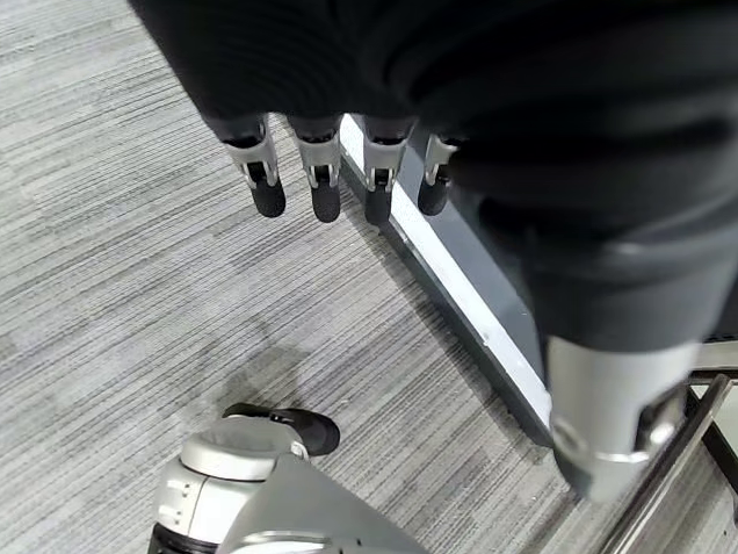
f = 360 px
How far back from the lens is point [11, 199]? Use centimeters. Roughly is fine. That's 56 cm.
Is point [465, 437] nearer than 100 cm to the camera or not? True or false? true
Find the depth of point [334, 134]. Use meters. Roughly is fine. Roughly 0.16 m.
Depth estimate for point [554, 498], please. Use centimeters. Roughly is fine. Approximately 67 cm.
